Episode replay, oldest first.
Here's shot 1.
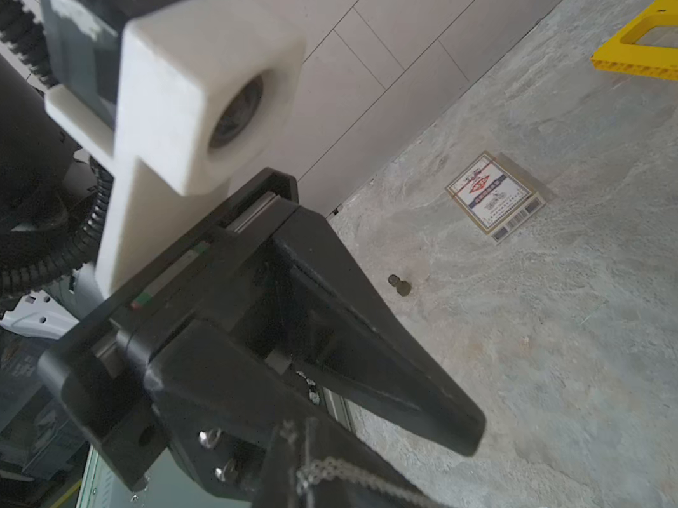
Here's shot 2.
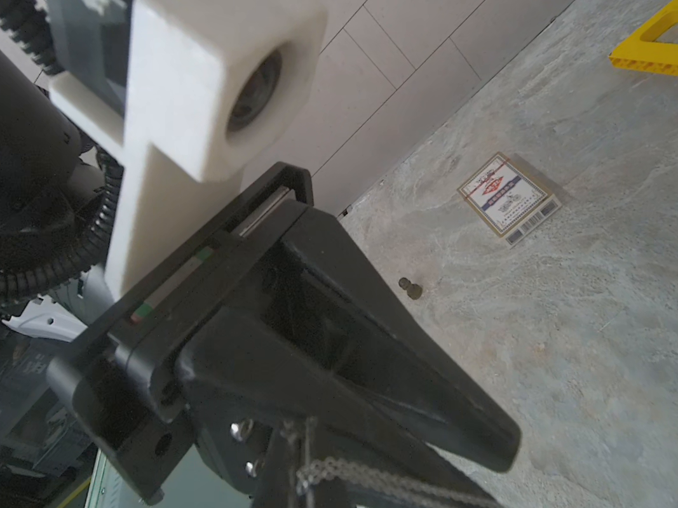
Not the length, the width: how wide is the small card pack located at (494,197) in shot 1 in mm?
83 mm
